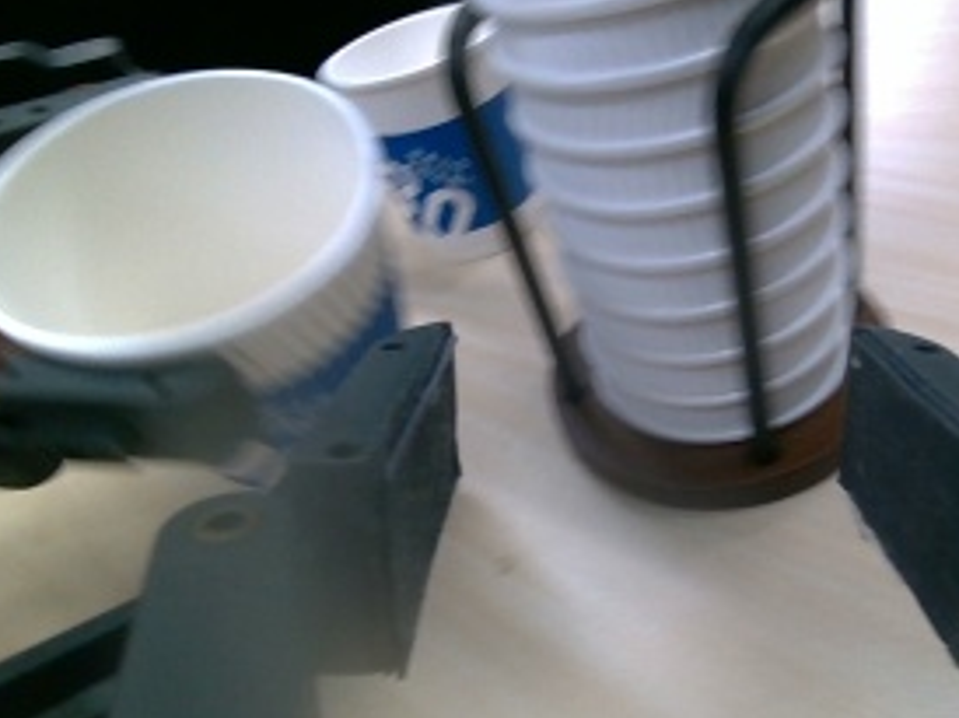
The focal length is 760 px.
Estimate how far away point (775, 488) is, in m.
0.204
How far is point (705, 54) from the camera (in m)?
0.144
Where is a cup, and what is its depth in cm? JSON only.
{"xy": [169, 236], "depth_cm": 17.6}
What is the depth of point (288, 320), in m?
0.133
